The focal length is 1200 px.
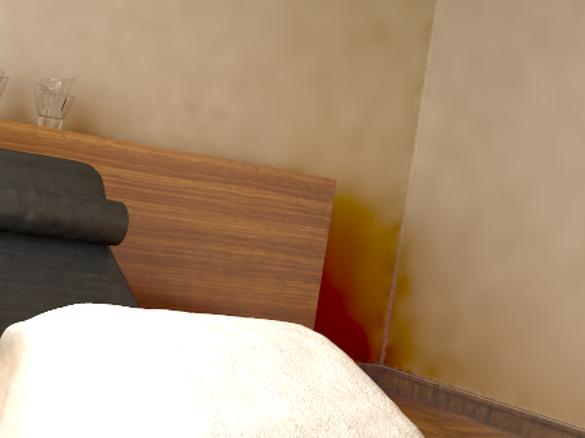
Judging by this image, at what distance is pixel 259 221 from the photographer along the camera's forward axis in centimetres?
465

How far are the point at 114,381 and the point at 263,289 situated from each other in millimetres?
2487

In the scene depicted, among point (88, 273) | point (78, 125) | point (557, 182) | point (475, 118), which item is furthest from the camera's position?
point (475, 118)

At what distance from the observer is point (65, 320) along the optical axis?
2.42 meters

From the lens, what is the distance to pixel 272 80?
516 centimetres

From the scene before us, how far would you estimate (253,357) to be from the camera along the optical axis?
242 cm

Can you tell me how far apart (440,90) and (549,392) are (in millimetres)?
1480

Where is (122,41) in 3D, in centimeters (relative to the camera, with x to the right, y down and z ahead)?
(-67, -71, 470)

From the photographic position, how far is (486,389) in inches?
204

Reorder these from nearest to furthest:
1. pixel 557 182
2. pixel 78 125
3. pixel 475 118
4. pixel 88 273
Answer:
pixel 88 273 < pixel 78 125 < pixel 557 182 < pixel 475 118

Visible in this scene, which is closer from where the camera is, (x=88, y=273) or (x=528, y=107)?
(x=88, y=273)

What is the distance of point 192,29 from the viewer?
16.0ft

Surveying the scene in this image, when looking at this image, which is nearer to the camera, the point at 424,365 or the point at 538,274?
the point at 538,274

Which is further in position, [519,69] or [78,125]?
[519,69]

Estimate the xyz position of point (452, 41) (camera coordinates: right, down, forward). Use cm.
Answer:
(74, -82, 556)

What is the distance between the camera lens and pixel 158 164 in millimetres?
4351

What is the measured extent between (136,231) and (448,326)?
5.54 ft

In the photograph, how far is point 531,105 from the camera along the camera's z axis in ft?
16.9

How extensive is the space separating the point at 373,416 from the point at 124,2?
2733mm

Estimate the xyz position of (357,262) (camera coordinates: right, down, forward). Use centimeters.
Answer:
(29, 19, 555)

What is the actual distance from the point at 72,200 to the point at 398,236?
8.52 feet

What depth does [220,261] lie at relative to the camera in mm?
4563

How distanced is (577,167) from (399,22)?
3.73 ft
